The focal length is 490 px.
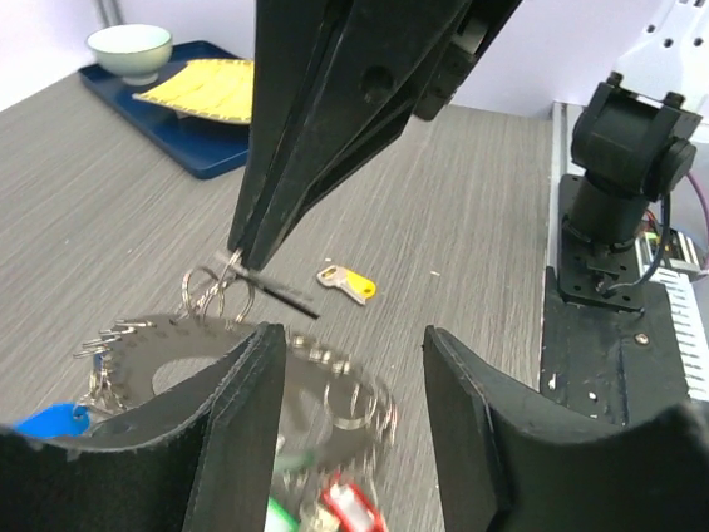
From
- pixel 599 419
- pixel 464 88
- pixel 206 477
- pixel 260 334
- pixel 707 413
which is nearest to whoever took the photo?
pixel 707 413

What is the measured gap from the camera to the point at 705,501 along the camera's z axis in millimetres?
34

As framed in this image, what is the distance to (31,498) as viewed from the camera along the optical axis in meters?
0.041

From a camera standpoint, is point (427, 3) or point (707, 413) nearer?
point (707, 413)

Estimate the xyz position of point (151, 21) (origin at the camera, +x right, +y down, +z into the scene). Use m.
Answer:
(-0.336, -0.403, 0.823)

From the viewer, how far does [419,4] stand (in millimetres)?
104

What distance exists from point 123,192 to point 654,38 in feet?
1.641

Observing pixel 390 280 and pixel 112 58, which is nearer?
pixel 390 280

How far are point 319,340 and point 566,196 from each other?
1.044 ft

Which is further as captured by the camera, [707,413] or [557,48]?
[557,48]

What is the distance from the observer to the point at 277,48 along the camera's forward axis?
125 millimetres

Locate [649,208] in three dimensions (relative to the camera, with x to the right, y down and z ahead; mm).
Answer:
(308, -60, 506)

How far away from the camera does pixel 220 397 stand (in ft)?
0.295

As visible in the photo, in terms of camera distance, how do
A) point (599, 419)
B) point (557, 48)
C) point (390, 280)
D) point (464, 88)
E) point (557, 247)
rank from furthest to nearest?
point (464, 88), point (557, 48), point (557, 247), point (390, 280), point (599, 419)

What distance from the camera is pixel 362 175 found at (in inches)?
21.99

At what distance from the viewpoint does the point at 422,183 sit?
0.548 meters

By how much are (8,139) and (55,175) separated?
115 mm

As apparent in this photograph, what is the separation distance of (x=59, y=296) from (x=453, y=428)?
1.337 ft

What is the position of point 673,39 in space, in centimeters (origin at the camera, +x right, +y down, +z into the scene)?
(22.7, -16.1, 34.5)

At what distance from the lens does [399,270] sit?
44.2cm

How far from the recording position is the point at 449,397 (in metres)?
0.109

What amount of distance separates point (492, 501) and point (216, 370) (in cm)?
6.0

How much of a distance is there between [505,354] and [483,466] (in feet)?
1.021
